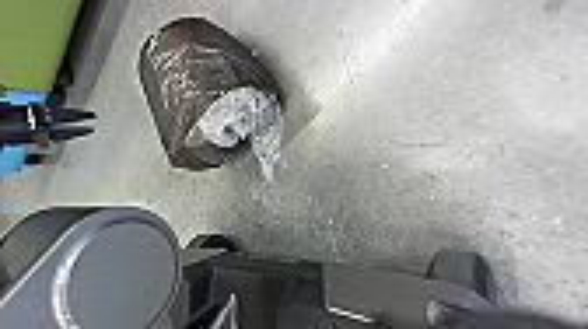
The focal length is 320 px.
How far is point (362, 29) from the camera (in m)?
0.62
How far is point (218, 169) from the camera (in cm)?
86.6
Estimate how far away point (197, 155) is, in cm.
75.0
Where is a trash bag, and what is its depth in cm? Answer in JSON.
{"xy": [211, 89], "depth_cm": 60.5}
